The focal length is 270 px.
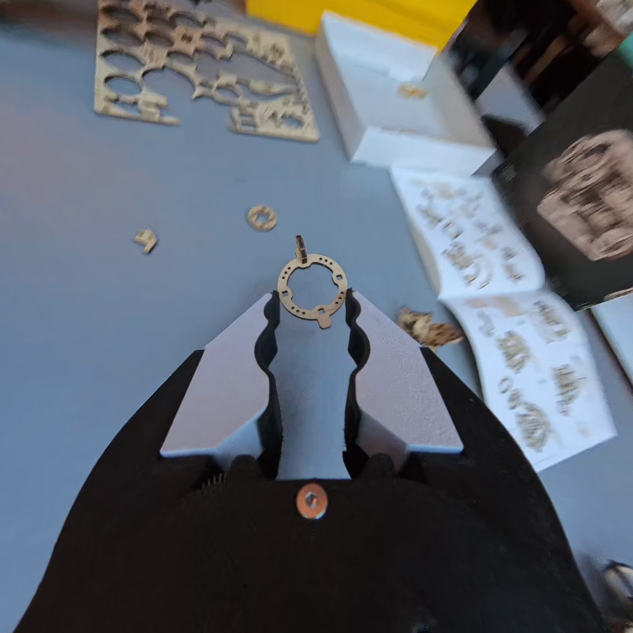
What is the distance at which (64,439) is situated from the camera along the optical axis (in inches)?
5.02

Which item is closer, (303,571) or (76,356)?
(303,571)

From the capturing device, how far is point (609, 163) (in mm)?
243

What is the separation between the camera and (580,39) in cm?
127.3

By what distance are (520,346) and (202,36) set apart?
42.9 cm

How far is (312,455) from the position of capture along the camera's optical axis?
0.159m

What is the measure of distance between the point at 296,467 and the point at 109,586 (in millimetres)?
124

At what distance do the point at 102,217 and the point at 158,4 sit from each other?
0.865ft

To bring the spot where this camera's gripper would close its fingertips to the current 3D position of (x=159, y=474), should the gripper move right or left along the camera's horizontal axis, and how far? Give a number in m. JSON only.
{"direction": "left", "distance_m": 0.033}

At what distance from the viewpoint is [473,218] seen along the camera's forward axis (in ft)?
0.962

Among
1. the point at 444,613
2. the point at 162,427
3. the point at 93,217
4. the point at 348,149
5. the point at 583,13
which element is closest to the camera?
the point at 444,613

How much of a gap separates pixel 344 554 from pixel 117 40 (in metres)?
0.384

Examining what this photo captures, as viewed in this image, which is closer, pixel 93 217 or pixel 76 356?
pixel 76 356

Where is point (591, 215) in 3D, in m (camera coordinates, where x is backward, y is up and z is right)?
(-0.258, 0.098, 0.267)

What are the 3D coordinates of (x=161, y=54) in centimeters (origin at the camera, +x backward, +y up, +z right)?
(-24.0, 23.7, -14.0)

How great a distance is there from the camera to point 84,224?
0.168 metres

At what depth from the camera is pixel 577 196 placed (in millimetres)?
267

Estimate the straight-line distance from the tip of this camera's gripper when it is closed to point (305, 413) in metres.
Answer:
0.076

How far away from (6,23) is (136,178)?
169 millimetres

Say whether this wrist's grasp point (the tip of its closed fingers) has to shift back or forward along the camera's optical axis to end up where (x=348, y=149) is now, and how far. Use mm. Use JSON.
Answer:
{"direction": "forward", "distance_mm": 118}

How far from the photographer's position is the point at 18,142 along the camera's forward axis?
6.85 inches

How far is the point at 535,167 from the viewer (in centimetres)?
29.9

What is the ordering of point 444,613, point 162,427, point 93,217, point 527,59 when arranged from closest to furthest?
point 444,613
point 162,427
point 93,217
point 527,59

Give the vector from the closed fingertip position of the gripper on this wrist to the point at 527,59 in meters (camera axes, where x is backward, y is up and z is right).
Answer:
(-1.498, 1.583, 1.310)

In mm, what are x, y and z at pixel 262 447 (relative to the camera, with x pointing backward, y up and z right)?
(-77, -38, -16)

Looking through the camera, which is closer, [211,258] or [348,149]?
[211,258]

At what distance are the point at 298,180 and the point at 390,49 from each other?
0.870 feet
